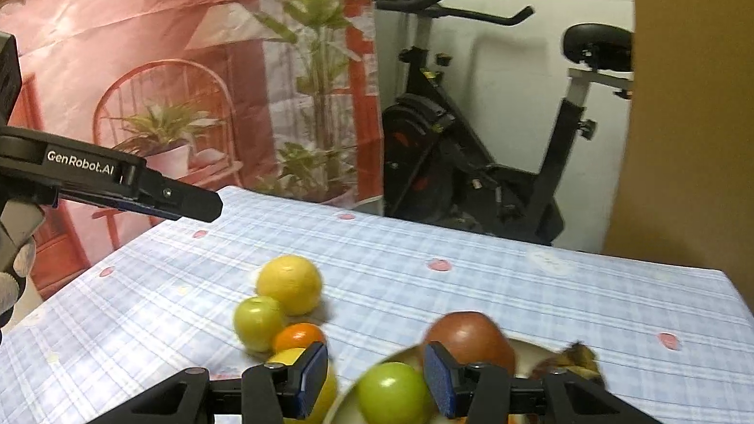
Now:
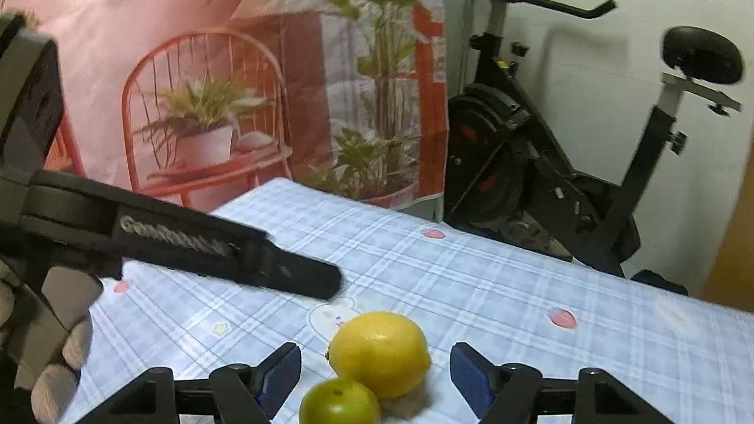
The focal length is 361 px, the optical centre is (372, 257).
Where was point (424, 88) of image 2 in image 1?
[358, 101]
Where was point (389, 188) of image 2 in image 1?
[331, 193]
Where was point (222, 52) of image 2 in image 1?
[178, 79]
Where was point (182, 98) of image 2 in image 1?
[144, 121]
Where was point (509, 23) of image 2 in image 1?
[437, 36]
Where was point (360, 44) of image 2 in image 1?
[298, 65]
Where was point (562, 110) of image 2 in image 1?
[490, 111]
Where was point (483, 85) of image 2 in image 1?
[413, 95]
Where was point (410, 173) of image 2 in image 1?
[348, 179]
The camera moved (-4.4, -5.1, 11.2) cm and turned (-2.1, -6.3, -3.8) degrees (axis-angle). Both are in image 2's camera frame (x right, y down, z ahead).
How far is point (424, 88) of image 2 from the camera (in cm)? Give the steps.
In image 1: (358, 101)
Lens distortion: too large to triangulate
Estimated depth ≈ 97.6 cm
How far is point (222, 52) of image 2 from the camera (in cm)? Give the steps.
In image 1: (178, 79)
Lens distortion: too large to triangulate
Estimated depth ≈ 68.0 cm
